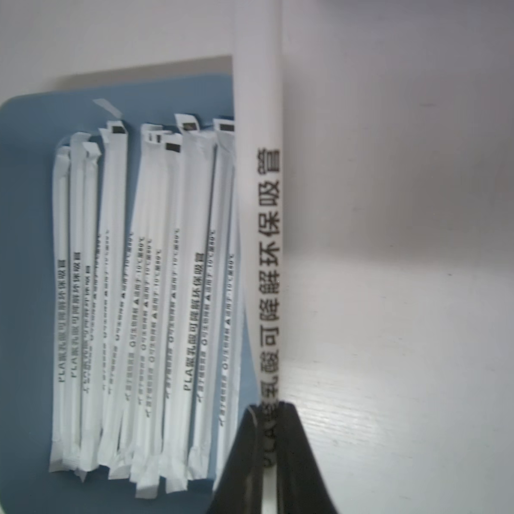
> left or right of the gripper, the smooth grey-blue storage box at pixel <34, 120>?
left
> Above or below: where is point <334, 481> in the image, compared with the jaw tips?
below
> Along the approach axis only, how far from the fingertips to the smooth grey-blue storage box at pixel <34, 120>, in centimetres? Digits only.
15.7
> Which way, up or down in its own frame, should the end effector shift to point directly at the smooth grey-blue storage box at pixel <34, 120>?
up
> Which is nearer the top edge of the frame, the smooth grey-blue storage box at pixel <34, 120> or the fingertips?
the smooth grey-blue storage box at pixel <34, 120>
